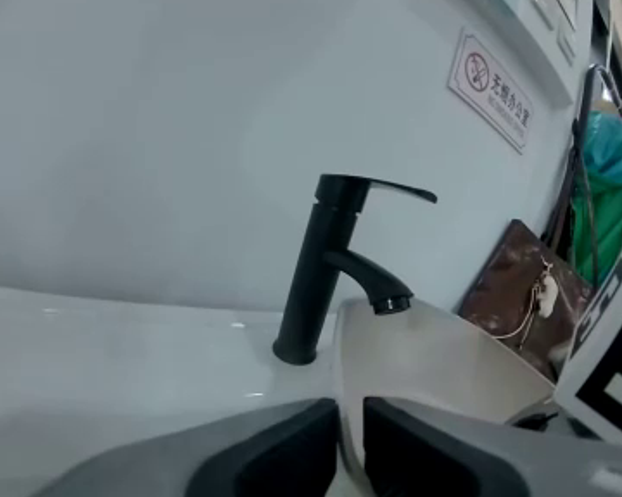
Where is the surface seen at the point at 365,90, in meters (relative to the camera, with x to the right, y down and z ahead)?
(0.061, -0.194, 0.292)

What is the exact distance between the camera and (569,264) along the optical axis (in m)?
0.399

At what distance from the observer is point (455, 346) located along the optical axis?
272 mm

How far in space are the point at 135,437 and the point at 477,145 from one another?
1.804 ft

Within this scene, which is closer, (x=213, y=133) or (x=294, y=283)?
(x=294, y=283)

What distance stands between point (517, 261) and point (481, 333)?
0.267m

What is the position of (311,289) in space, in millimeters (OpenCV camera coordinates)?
(0, 34, 220)

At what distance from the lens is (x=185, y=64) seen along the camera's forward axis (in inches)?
8.80

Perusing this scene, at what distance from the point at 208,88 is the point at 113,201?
14.2cm

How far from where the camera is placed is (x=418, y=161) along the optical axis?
34.6cm

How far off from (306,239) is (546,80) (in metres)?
0.606

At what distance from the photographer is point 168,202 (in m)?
0.257

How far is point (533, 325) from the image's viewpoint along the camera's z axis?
37.5 cm

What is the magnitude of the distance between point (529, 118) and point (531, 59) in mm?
119

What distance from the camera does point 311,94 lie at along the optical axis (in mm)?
274

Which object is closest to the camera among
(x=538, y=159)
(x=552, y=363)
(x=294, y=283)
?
(x=294, y=283)

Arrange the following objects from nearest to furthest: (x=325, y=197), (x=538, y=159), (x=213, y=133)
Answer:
(x=325, y=197) → (x=213, y=133) → (x=538, y=159)

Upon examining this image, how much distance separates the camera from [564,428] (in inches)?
2.88

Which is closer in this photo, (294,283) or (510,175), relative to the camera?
(294,283)

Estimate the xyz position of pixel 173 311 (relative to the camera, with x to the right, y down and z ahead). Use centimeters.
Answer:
(-14.4, 6.3, 25.7)

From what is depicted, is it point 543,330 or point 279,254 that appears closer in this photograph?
point 279,254

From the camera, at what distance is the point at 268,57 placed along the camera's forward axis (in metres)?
0.247

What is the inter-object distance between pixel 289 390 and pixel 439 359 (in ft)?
0.598
